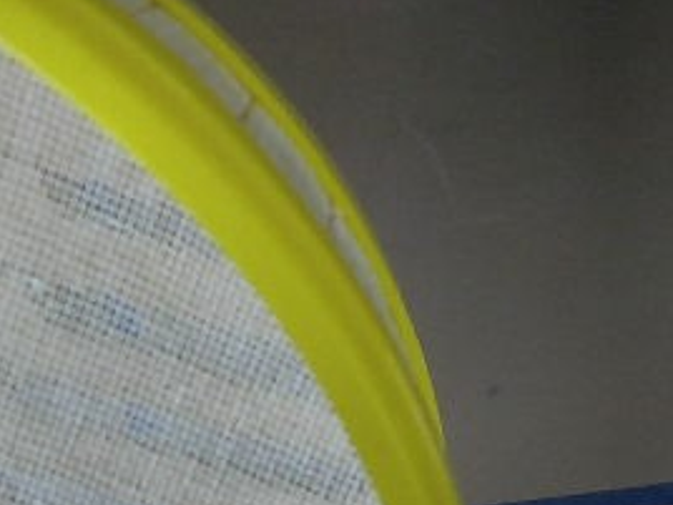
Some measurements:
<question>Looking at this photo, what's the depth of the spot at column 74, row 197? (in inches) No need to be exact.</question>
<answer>Approximately 6 inches.</answer>
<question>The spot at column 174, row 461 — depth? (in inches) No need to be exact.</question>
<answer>I'd say 6 inches.</answer>
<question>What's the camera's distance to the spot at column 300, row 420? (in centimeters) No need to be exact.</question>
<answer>About 15 centimeters.</answer>
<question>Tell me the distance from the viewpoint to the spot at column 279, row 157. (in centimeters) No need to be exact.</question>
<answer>Roughly 13 centimeters from the viewpoint.</answer>
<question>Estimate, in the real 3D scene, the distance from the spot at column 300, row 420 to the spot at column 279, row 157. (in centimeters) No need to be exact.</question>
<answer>It's about 4 centimeters.</answer>
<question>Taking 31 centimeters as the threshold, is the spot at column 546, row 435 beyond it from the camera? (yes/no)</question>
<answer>Yes.</answer>
